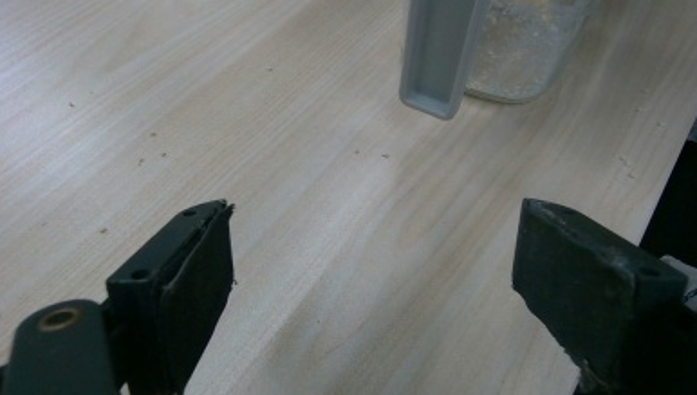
- If I'm looking through this camera, how far away is the jar at pixel <529, 38>?
- The depth is 0.167 m.
- nearer the camera? point <598, 192> or point <555, 303>
- The nearer one is point <555, 303>.
- Kindly provide the distance between point <528, 345> and the jar at pixel <529, 38>.
- Just about 0.125 m.
- Estimate depth: point <548, 179>.
- Roughly 0.153 m from the viewpoint.
- Measure point <129, 152> to point <555, 303>, straight line.
- About 0.168 m apart.
- Which would the camera see as farther away: point <129, 152> or point <282, 264>?
- The farther one is point <129, 152>.
- From where this photo was taken, how far away is point <504, 42>?
- Maybe 0.165 m.
